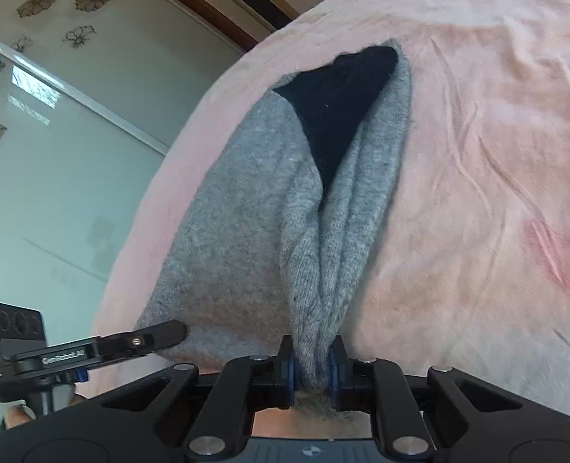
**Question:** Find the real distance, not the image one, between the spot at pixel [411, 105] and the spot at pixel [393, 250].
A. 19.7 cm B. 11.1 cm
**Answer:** B

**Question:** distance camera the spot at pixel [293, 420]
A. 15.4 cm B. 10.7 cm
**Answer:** A

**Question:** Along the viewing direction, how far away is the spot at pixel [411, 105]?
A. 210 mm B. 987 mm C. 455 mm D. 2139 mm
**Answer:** A

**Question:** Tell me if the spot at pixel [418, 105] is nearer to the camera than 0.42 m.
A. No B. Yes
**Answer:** B

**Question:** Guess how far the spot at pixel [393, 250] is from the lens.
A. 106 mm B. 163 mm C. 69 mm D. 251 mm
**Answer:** B

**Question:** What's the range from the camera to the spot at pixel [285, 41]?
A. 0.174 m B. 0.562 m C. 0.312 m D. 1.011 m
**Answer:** B

